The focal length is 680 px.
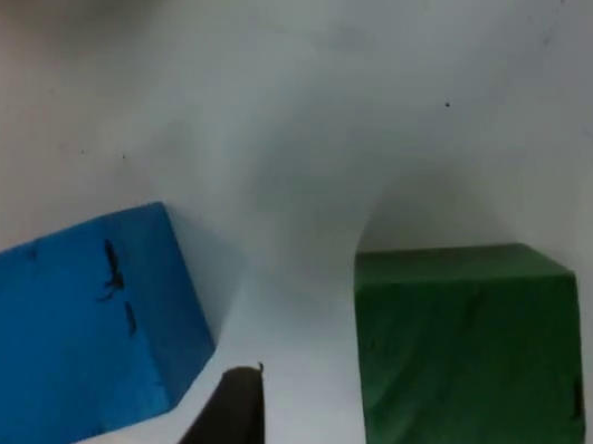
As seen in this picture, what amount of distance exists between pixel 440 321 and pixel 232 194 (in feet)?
0.267

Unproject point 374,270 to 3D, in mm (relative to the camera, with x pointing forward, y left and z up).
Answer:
(175, -20, -13)

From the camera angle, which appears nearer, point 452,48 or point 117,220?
point 117,220

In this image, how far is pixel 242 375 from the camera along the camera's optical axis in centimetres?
11.3

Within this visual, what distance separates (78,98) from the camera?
0.695 feet

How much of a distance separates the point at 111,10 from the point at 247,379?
5.55 inches

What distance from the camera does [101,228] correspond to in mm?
164

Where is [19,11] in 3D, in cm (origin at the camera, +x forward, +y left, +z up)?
(21.2, 8.5, 6.5)

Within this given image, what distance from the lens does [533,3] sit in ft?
0.649

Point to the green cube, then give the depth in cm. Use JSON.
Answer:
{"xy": [466, 363], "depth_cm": 15.6}

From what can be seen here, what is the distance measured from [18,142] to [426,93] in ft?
0.415

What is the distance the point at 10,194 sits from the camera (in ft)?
0.708

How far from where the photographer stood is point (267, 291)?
211 millimetres

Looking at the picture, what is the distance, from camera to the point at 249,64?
0.206 m

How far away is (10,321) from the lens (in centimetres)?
16.7

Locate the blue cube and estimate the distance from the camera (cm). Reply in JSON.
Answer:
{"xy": [70, 329], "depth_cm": 16.6}

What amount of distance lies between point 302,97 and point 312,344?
0.249ft

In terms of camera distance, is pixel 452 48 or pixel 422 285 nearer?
pixel 422 285
